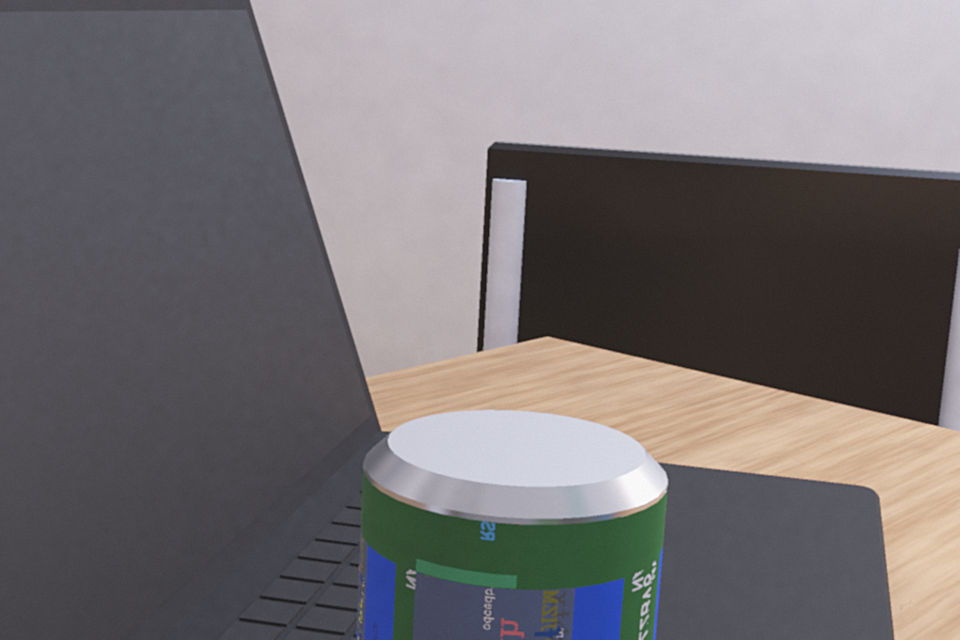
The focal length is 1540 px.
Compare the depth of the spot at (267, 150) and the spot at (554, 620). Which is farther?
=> the spot at (267, 150)
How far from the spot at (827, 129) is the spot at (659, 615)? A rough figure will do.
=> about 185 centimetres
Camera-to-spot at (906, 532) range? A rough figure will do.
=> about 64 centimetres
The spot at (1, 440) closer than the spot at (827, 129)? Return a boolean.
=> true
